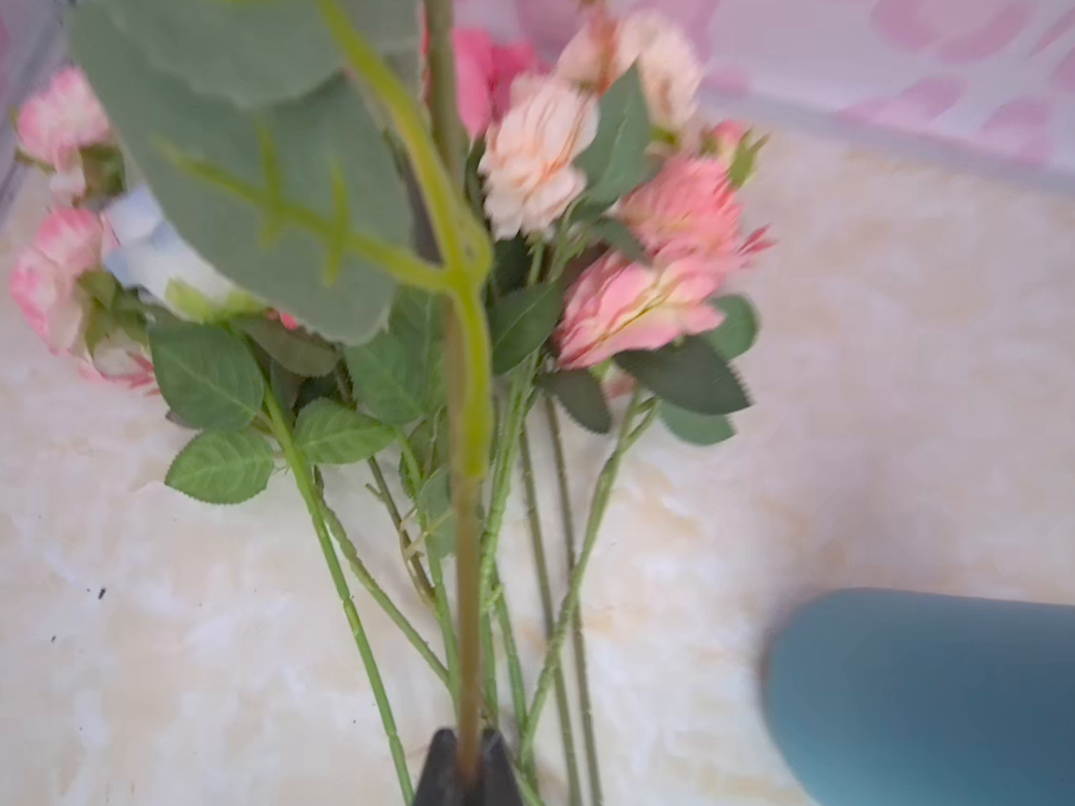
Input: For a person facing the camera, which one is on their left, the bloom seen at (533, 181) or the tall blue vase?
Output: the tall blue vase
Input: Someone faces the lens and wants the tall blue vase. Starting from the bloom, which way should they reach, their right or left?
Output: left
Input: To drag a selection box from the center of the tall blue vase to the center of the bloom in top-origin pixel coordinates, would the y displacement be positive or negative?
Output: negative
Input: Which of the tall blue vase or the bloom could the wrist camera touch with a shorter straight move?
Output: the tall blue vase
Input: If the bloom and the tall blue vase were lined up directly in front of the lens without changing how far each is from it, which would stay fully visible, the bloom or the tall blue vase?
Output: the tall blue vase
